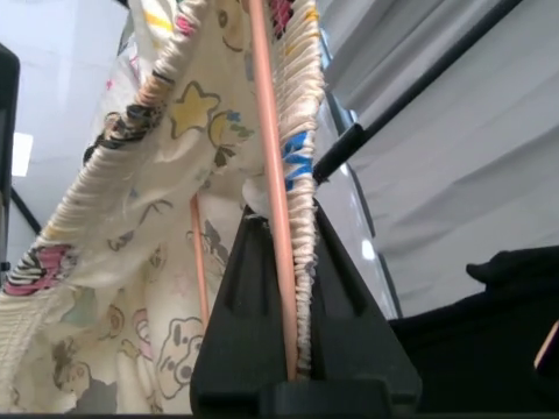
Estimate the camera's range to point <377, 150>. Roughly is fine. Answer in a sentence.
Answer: The depth at point <377, 150> is 1.8 meters.
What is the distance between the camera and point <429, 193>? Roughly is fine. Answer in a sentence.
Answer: The z-distance from the camera to point <429, 193> is 1.5 meters.
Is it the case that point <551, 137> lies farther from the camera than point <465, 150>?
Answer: No.
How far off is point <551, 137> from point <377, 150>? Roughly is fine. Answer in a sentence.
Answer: The real-world distance between point <377, 150> and point <551, 137> is approximately 0.7 meters.
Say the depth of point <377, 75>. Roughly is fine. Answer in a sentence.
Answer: The depth of point <377, 75> is 1.8 meters.
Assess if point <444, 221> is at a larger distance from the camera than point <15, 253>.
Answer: Yes.
